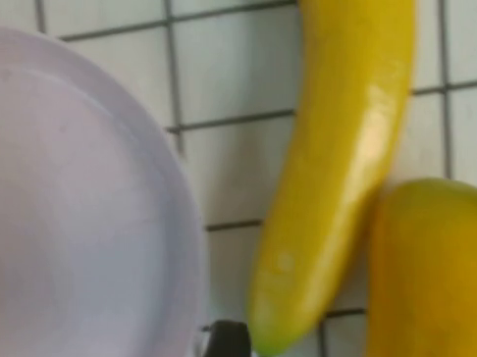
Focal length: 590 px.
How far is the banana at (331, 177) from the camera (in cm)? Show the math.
Physical size ≈ 3.3 cm
Opposite edges: (283, 169), (380, 186)
Apparent size = √((380 − 283)² + (186 − 169)²) = 98 px
Distance = focal length × physical size / apparent size = 590 × 3.3 / 98 = 19.9 cm
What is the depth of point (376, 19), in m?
0.19
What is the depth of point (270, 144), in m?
0.23
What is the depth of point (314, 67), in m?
0.20
